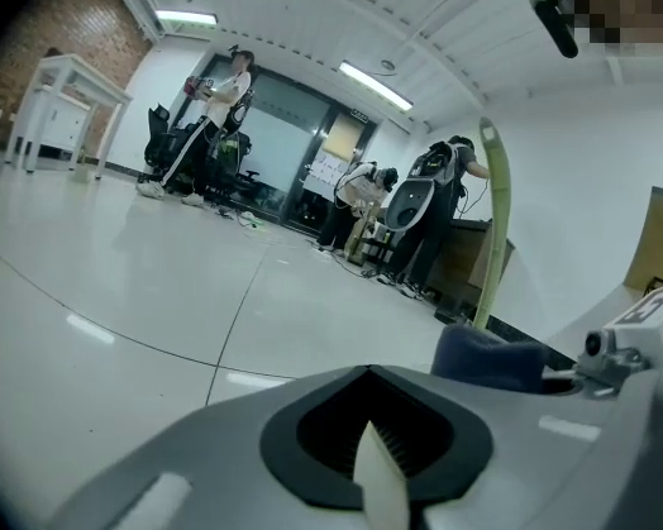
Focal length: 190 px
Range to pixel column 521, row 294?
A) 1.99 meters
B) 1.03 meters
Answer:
B
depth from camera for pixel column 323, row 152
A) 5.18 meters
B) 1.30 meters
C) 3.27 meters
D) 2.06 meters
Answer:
C
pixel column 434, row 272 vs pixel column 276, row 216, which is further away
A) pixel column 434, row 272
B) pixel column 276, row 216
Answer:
B
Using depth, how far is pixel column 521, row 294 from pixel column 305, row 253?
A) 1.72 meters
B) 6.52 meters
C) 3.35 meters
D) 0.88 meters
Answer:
A
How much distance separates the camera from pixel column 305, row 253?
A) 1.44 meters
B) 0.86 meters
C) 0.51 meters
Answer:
A
